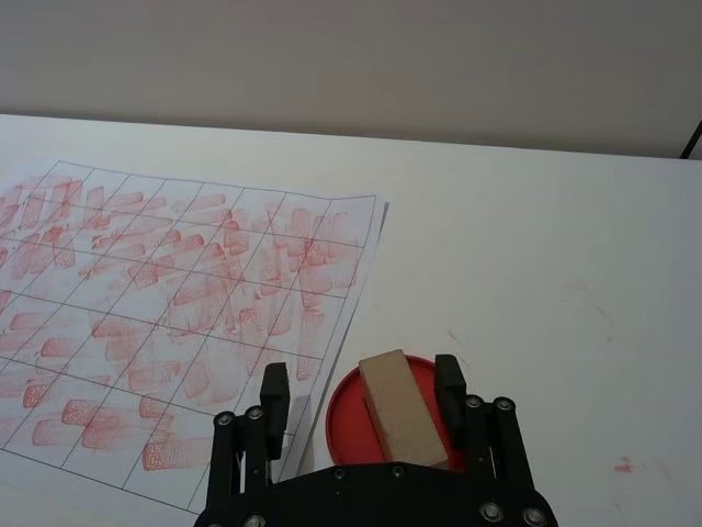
Work out how far the spot at x=315, y=213 is from the spot at x=490, y=490. Give it in centimeters.
=> 20.6 cm
Does the spot at x=604, y=425 appear closer to the camera than the stamp in this picture? Reply YES or NO.
=> NO
